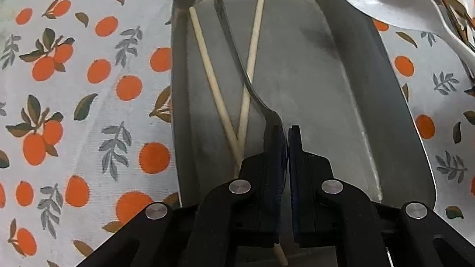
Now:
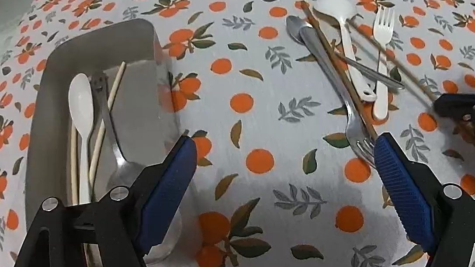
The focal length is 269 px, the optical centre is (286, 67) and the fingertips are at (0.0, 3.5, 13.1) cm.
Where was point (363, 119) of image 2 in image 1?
out of view
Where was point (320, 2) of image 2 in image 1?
out of view
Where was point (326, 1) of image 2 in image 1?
out of view
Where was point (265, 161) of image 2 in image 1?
[428, 127]
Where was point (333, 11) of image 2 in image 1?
out of view
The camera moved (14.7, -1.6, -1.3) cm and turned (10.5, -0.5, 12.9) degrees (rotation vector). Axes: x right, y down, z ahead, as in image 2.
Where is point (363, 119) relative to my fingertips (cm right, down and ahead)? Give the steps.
In image 1: out of view, so can't triangulate
Depth ≈ 22.3 cm
Right of the camera ≈ 6.6 cm
Down from the camera ≈ 4.5 cm
Offset = (right, down, depth) - fingertips = (6.6, 4.5, 22.3) - (0.0, 3.5, 13.1) = (6.6, 1.0, 9.2) cm
Would closing now pinch that exact spot? no
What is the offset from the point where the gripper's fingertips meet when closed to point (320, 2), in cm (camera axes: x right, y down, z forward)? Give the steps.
In image 1: out of view, so can't triangulate
Depth ≈ 31.7 cm
Right of the camera ≈ 4.1 cm
Down from the camera ≈ -7.8 cm
Offset = (right, down, depth) - fingertips = (4.1, -7.8, 31.7) - (0.0, 3.5, 13.1) = (4.1, -11.3, 18.6) cm
Would closing now pinch that exact spot? no
